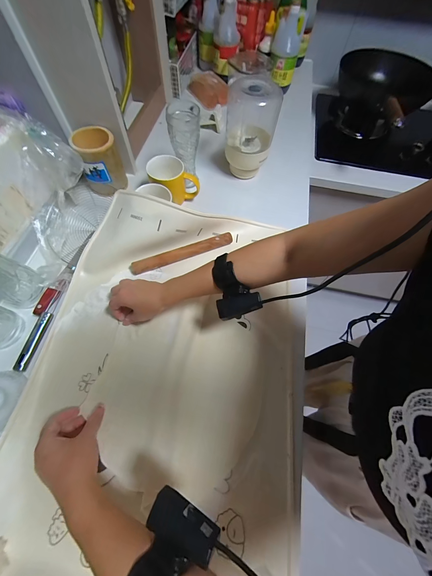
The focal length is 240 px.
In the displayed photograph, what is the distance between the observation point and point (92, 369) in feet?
1.39

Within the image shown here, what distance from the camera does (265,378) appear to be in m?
0.42

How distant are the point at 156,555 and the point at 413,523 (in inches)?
8.64

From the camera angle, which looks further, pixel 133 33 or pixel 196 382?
pixel 133 33

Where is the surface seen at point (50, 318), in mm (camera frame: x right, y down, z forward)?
(-312, 56, 445)

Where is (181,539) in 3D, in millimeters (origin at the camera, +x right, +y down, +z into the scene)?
(-33, 239, 225)

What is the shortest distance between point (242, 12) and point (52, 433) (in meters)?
1.20

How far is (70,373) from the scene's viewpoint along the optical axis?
42.0 centimetres

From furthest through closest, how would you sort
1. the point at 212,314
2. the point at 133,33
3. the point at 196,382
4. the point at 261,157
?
the point at 133,33 > the point at 261,157 > the point at 212,314 > the point at 196,382

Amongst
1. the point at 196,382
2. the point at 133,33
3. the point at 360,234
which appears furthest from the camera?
the point at 133,33

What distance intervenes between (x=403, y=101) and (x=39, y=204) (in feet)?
3.75

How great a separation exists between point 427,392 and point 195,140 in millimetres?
566

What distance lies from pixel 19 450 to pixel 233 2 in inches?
48.65

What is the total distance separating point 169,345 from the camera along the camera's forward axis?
436 mm

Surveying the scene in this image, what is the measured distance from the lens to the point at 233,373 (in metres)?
0.42

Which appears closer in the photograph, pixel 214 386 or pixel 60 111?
pixel 214 386

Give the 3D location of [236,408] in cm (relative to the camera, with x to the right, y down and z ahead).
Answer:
(3.4, 20.3, 39.9)

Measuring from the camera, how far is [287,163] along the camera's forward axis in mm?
842

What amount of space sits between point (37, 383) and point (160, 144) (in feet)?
2.28

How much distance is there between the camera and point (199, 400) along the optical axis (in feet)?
1.31

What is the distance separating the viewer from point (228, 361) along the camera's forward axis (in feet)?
1.42

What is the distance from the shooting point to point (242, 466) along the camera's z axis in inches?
14.38

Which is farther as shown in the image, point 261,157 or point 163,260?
point 261,157
